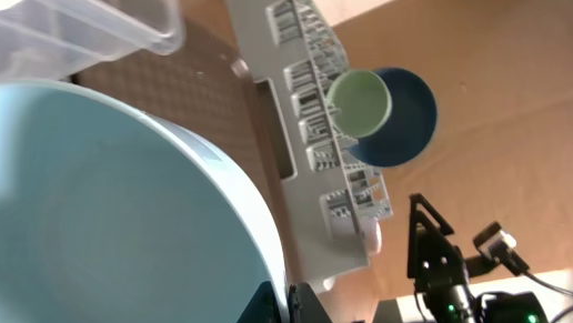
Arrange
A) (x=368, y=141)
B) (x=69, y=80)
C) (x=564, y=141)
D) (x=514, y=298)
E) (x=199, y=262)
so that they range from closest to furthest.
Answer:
(x=199, y=262) → (x=69, y=80) → (x=514, y=298) → (x=368, y=141) → (x=564, y=141)

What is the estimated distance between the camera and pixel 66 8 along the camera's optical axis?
0.13 meters

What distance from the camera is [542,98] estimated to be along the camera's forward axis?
91.2cm

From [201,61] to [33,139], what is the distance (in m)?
0.32

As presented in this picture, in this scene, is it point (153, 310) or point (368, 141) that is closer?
point (153, 310)

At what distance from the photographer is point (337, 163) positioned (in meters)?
0.50

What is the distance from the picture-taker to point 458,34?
97.9 centimetres

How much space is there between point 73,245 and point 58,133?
43 mm

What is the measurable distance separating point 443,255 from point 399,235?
0.62 m

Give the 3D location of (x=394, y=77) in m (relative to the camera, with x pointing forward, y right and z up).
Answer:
(0.726, 0.215, 0.168)

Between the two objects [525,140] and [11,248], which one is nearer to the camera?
[11,248]

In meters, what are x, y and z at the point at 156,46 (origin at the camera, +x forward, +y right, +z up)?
(0.172, -0.062, 0.055)

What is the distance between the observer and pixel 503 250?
0.44 m

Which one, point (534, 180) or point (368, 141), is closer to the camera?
point (368, 141)

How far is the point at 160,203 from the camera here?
125 mm

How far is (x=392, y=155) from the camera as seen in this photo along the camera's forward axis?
72.7 centimetres

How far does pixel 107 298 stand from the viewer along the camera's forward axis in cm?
13.2

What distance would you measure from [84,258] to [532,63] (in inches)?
42.97

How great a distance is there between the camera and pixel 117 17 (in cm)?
14.6

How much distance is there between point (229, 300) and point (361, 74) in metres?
0.57

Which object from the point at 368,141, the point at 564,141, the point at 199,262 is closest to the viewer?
the point at 199,262

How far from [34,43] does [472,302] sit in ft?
1.68

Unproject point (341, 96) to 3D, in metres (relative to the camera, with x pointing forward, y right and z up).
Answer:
(0.662, 0.100, 0.118)
